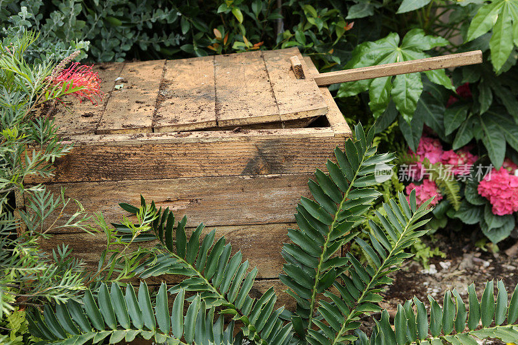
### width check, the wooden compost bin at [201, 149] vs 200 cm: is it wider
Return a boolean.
False

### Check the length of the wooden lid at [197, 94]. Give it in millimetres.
694 mm.

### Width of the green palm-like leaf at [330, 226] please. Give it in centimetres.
18.1 cm.

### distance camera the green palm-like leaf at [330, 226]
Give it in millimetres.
1666 mm.

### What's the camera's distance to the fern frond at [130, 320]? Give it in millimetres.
1573 mm.

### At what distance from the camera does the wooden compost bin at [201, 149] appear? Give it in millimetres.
1636 mm.

